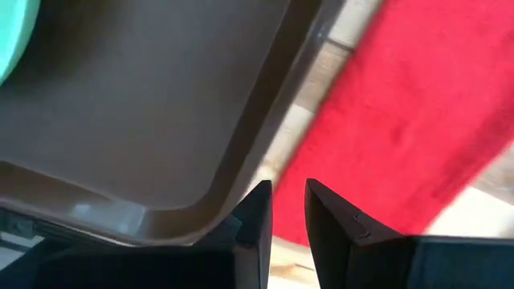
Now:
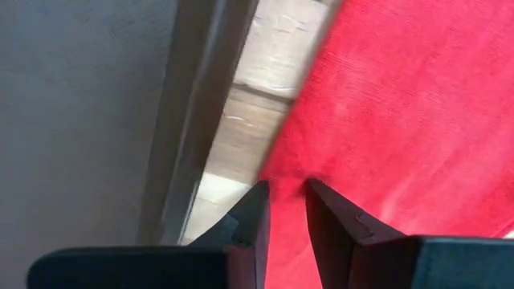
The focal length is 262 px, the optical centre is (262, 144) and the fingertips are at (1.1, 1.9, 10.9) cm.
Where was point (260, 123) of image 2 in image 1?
[330, 65]
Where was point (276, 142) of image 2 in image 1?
[339, 79]
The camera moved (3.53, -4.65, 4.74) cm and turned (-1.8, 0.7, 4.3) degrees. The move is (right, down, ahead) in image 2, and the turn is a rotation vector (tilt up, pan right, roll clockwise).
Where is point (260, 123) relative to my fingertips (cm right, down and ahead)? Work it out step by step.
In image 1: (330, 65)
Lens distortion: small
With the camera's turn undone = (330, 65) rotated by (1.8, -0.7, -4.3) degrees = (321, 51)
Disparity in y = 51 - 123 = -72 px
Pixels from centre = 51 - 144 = -93 px
Depth = (focal length * move down - pixels from centre * move ahead) / disparity = (262 * (-4.65) - (-93) * 4.74) / (-72) = (-1218.3 - (-440.82)) / (-72) = -777.48 / (-72) = 10.8 cm
Right of the camera = (x - centre x) * depth / focal length = (260 - 262) * 10.8 / 262 = -0.1 cm
Down from the camera = (y - centre y) * depth / focal length = (123 - 144) * 10.8 / 262 = -0.9 cm
From the fingertips = (right, down, depth) - fingertips = (-0.1, -0.9, 10.8) - (1.1, 1.9, 10.9) = (-1.2, -2.8, -0.1) cm
Between the fingers? no
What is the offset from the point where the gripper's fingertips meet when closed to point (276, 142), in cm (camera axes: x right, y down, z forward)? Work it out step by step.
In image 1: (339, 79)
Lens distortion: small
With the camera's turn undone = (339, 79) rotated by (1.8, -0.7, -4.3) degrees = (331, 65)
Disparity in y = 65 - 142 = -77 px
Pixels from centre = 65 - 144 = -79 px
Depth = (focal length * move down - pixels from centre * move ahead) / disparity = (262 * (-4.65) - (-79) * 4.74) / (-77) = (-1218.3 - (-374.46)) / (-77) = -843.84 / (-77) = 11.0 cm
Right of the camera = (x - centre x) * depth / focal length = (276 - 262) * 11.0 / 262 = 0.6 cm
Down from the camera = (y - centre y) * depth / focal length = (142 - 144) * 11.0 / 262 = -0.1 cm
From the fingertips = (right, down, depth) - fingertips = (0.6, -0.1, 11.0) - (1.1, 1.9, 10.9) = (-0.5, -2.0, 0.1) cm
Between the fingers? maybe
